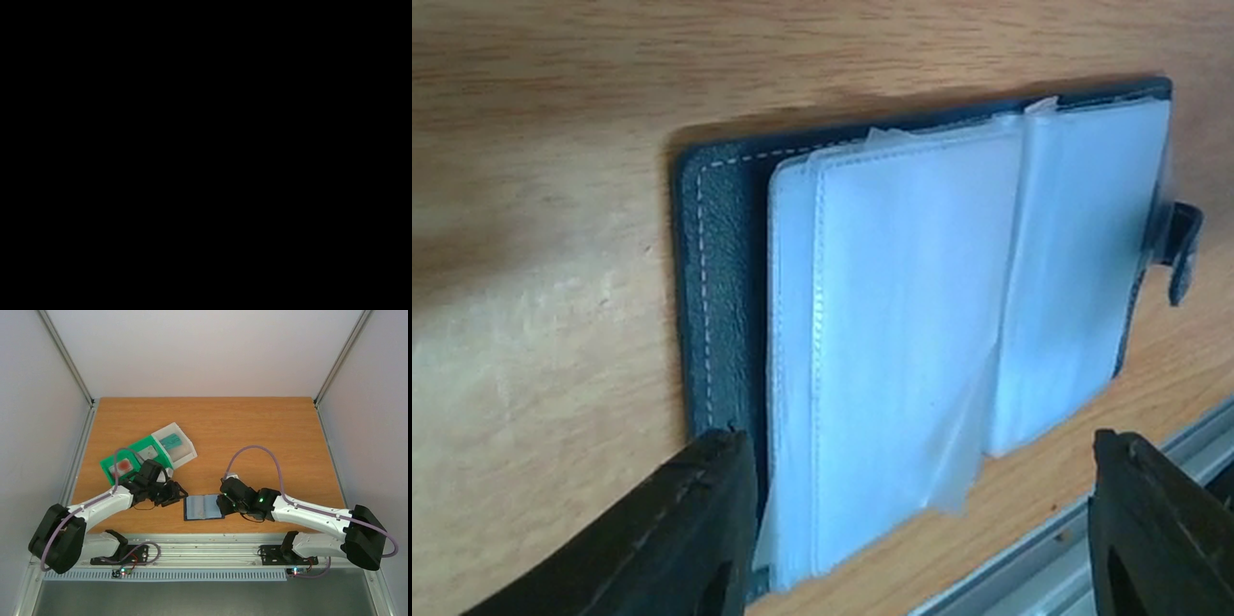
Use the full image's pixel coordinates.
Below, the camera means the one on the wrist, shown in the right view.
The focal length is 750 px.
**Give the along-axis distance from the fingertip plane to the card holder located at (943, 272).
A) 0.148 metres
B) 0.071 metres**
B

